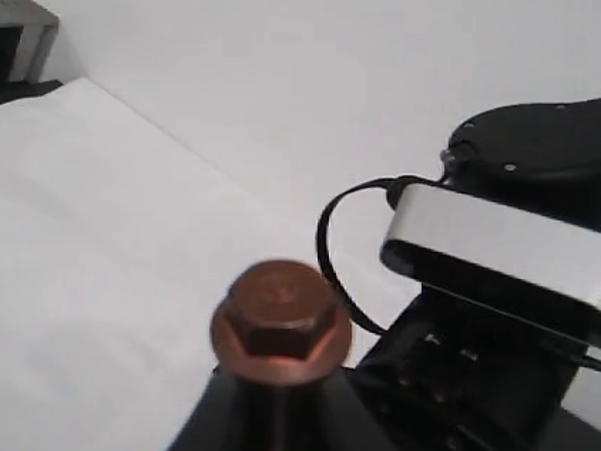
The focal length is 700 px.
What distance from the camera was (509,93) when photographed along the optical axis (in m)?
0.706

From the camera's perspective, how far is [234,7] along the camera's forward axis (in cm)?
75.5

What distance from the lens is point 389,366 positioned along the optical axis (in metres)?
0.237

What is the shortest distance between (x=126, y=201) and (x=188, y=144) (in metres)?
0.179

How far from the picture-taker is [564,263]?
205mm

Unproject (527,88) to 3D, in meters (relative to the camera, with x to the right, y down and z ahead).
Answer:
(0.221, -0.133, 0.701)

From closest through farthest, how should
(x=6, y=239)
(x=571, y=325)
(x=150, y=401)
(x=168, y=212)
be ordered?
(x=571, y=325)
(x=150, y=401)
(x=6, y=239)
(x=168, y=212)

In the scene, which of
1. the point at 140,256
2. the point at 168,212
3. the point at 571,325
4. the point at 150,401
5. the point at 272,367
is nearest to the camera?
the point at 272,367

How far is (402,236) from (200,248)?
17.97 inches

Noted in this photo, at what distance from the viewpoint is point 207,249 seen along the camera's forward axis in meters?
0.668

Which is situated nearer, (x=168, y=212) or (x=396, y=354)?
(x=396, y=354)

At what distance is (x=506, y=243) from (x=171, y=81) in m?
0.650

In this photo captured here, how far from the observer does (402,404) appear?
0.226 m

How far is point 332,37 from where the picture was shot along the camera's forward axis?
0.736 m

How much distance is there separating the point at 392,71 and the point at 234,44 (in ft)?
0.577

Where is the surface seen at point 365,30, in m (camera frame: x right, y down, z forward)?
(0.066, -0.199, 0.725)

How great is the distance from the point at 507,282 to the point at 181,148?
657 mm

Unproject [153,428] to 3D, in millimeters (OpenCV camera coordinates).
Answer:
(-95, 131, 449)

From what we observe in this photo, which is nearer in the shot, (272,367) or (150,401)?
(272,367)

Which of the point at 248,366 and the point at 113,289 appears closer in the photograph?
the point at 248,366

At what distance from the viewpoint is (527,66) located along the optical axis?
0.694m

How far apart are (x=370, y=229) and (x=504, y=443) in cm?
58.3

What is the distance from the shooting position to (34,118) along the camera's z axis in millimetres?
703
